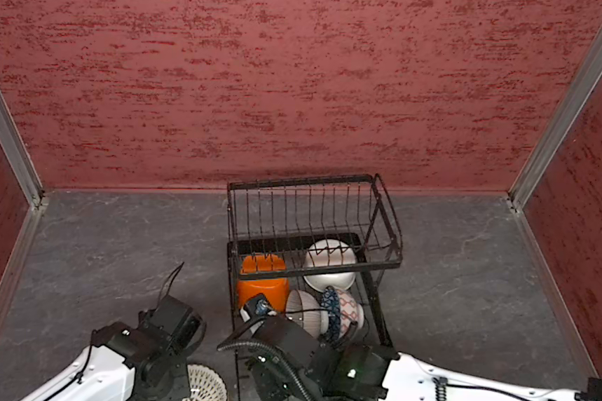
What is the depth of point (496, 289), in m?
1.073
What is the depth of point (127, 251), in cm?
112.5
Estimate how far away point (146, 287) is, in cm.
106.5
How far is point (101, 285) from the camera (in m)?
1.069
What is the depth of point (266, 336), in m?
0.600
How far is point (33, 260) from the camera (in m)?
1.122
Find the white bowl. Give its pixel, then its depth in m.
(342, 281), 1.007 m
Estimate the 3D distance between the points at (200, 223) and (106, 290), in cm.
26.1
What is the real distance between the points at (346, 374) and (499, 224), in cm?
80.9
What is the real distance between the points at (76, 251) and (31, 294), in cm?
13.4
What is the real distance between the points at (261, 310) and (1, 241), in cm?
72.6
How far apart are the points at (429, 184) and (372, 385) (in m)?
0.827
